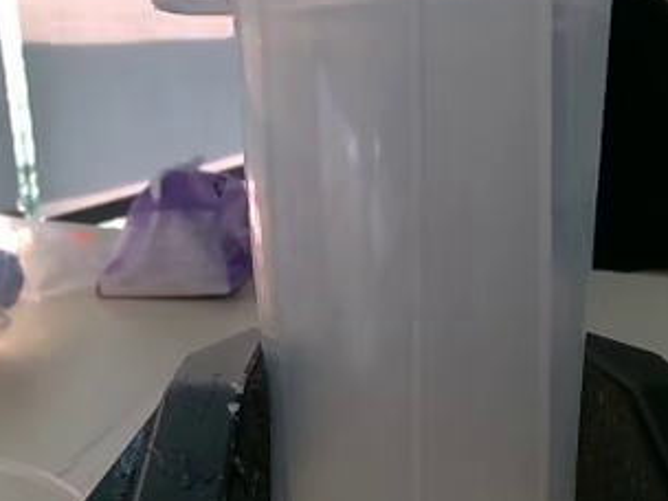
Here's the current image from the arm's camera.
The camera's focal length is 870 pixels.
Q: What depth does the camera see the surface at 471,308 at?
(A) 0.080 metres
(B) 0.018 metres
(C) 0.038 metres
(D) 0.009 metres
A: A
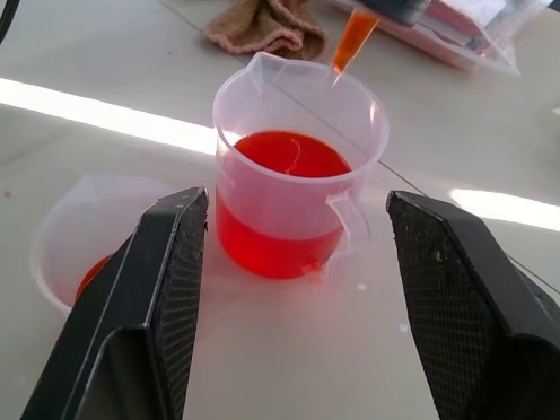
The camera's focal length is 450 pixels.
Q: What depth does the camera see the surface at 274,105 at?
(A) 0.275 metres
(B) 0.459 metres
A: A
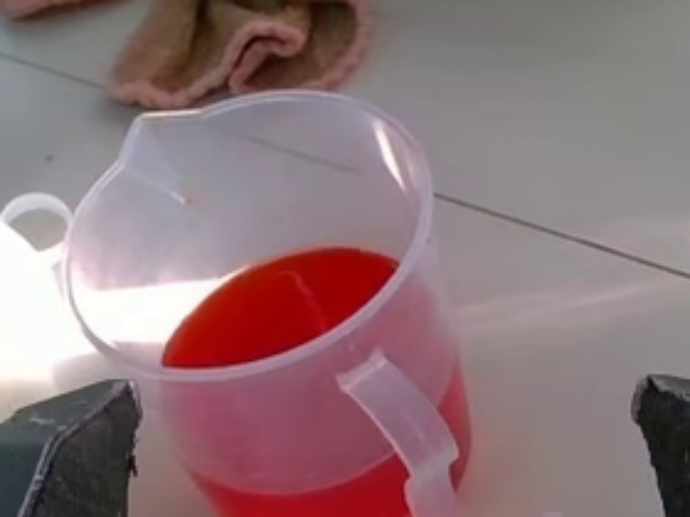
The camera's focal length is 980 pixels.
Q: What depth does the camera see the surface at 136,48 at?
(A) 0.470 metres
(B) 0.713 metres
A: A
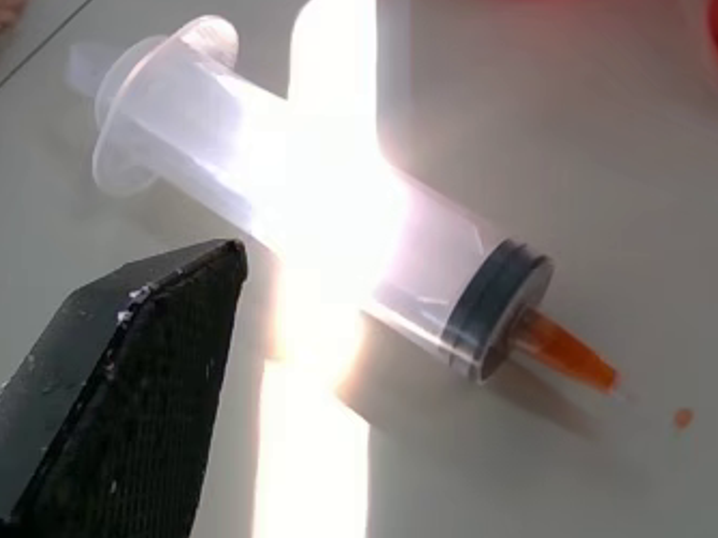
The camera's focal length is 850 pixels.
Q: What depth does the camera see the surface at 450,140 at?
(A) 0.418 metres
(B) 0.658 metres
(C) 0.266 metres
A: C
